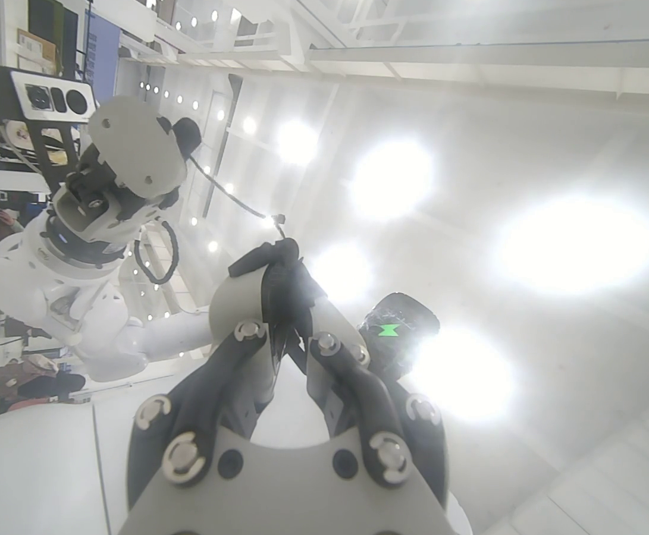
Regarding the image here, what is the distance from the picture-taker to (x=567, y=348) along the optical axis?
3108mm

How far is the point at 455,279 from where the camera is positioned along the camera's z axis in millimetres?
3480

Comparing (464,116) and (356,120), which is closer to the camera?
(464,116)

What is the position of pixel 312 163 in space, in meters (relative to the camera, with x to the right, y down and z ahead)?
(-0.234, -1.722, 4.455)

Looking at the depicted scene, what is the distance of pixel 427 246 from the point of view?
11.839 ft

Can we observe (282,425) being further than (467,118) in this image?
No

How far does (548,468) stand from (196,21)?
8.743m

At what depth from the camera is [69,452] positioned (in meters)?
0.228

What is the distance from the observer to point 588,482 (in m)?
3.016

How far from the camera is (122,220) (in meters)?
0.186

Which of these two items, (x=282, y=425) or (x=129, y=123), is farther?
(x=282, y=425)

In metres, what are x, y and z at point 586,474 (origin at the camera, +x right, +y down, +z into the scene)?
(2.680, 2.162, 3.038)

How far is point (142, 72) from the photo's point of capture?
5.664 metres

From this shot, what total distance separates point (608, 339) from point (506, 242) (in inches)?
51.05

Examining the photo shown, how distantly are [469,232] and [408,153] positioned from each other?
1.299 meters

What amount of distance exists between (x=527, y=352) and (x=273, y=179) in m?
4.418

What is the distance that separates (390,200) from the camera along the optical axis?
3.860 metres
